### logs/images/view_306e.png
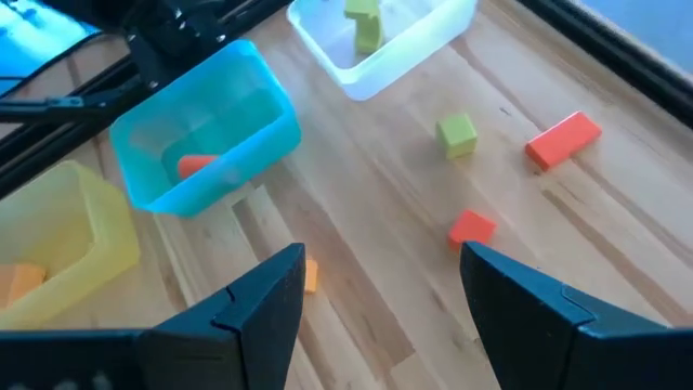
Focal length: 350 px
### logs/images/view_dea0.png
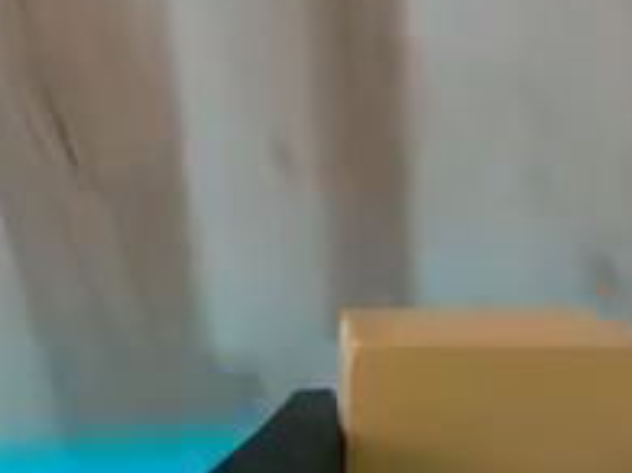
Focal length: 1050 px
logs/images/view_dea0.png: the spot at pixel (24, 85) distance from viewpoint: 8.1 inches.
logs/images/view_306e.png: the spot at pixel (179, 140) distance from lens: 17.5 inches.
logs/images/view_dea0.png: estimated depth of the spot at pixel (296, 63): 8.0 inches.
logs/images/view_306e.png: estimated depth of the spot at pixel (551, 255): 12.2 inches.
